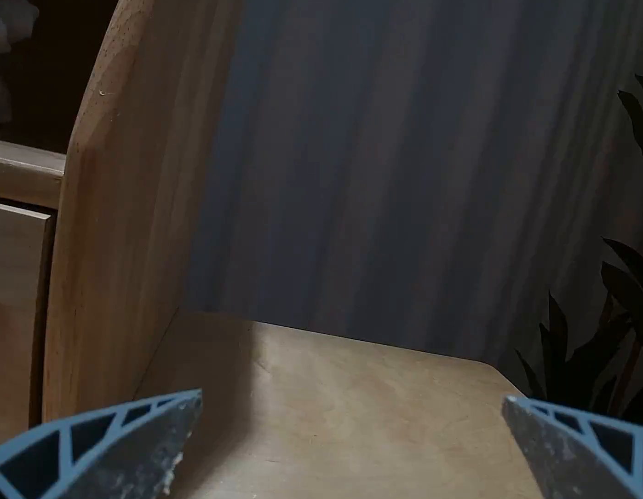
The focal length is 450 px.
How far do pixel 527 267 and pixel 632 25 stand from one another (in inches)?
28.39

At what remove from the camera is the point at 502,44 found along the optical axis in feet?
3.402

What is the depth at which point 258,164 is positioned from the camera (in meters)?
1.032

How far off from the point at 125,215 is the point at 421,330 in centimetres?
102.3

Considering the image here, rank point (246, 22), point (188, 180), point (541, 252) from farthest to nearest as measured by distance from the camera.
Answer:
point (541, 252)
point (246, 22)
point (188, 180)

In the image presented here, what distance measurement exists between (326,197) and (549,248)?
61.4cm

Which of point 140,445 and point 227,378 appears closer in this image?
point 140,445

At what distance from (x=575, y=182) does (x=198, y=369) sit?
110.2cm

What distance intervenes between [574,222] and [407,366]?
2.868ft

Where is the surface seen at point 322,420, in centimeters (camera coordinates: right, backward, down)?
(-0.1, -36.3, 14.2)

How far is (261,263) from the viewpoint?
1071 mm

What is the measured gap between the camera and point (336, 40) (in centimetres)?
100.4

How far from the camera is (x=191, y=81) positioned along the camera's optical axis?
28.9 centimetres

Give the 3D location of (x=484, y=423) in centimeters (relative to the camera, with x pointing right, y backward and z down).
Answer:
(16.3, -42.5, 17.5)

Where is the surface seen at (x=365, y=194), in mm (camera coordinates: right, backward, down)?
(102, -1070, -132)

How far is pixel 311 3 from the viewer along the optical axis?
3.235 feet

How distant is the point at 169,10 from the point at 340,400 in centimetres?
33.2

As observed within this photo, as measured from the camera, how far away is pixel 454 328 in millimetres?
1154

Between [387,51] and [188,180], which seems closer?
[188,180]

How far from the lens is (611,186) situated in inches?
44.66

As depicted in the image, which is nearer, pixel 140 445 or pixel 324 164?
pixel 140 445

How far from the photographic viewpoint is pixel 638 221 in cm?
116.0

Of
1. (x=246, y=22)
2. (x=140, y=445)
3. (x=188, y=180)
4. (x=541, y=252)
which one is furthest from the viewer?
(x=541, y=252)
